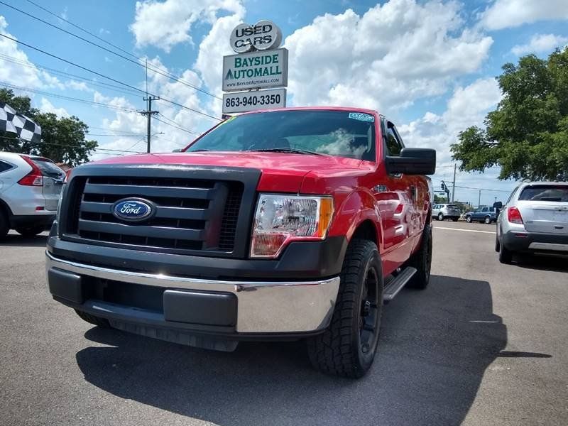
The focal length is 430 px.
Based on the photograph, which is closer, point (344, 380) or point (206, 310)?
point (206, 310)

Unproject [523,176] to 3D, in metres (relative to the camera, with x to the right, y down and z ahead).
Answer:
(16.26, -2.48, 28.98)

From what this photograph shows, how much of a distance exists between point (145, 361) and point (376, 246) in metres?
1.62

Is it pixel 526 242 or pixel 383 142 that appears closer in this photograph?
pixel 383 142

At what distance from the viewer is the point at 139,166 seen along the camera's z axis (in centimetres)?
228

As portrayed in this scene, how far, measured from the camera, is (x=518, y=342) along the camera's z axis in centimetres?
339

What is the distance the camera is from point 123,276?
2141 mm

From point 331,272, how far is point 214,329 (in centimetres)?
63

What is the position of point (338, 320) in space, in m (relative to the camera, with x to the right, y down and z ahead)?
(0.29, 0.57, 2.27)

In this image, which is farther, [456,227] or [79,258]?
[456,227]

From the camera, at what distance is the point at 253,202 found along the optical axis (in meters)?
2.06

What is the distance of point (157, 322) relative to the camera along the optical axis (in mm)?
2070

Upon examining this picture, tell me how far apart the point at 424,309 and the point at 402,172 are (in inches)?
68.8

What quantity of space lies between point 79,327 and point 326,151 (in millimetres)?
2306

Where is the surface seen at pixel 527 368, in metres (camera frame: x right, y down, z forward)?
(1.62, 1.03, 2.83)

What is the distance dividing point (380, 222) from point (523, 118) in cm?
3022

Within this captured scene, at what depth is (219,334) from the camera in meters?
2.02

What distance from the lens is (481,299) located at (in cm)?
484

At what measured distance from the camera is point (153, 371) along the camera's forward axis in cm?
250

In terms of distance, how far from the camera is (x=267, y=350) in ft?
9.42

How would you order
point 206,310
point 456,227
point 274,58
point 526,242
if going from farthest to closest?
point 456,227, point 274,58, point 526,242, point 206,310

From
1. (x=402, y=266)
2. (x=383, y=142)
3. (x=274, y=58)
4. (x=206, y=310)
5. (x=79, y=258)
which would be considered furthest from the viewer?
(x=274, y=58)

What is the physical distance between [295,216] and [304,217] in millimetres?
49
